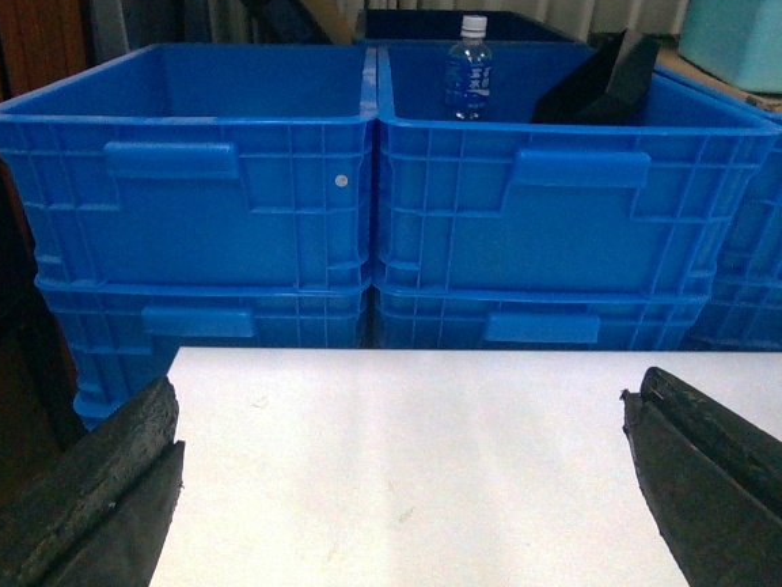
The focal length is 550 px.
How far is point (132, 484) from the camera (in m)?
0.08
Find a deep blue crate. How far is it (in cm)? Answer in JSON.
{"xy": [179, 162], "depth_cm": 42.1}
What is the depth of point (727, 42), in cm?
57.4
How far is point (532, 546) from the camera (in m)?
0.34
